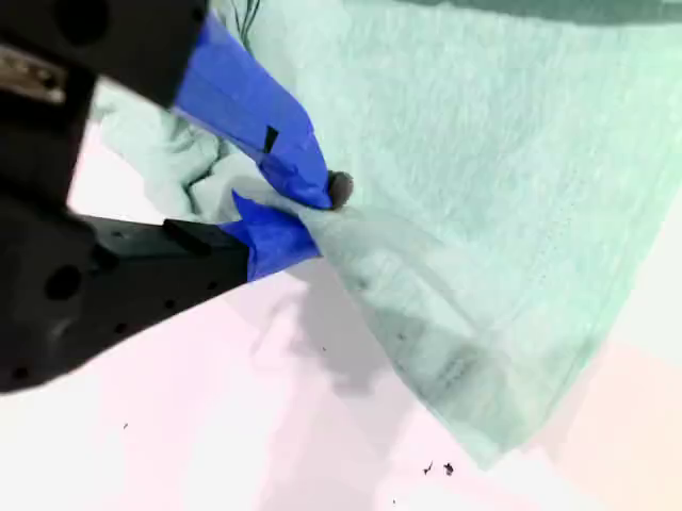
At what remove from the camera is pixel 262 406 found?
16.5 cm

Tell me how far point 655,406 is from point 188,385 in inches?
7.07

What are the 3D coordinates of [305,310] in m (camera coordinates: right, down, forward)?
(-0.014, 0.018, 0.152)

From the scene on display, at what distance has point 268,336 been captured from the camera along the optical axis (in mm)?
164

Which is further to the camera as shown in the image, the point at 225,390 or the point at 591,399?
the point at 225,390

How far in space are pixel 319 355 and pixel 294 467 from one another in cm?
4.4

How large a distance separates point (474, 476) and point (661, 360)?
5.5 cm

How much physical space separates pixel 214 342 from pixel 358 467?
0.09 m

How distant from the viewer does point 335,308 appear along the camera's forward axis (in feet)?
0.47

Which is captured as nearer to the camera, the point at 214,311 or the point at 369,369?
the point at 369,369

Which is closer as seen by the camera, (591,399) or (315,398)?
(591,399)

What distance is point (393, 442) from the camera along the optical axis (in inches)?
5.05

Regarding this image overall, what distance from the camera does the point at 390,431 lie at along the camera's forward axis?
0.13 m

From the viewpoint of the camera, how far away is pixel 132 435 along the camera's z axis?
22.9cm

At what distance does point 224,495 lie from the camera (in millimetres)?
179

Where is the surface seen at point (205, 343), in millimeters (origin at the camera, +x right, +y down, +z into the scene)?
(-63, 37, 190)

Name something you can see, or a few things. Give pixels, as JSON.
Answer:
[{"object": "tshirt", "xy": [480, 160]}]

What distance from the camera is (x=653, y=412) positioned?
3.62 inches
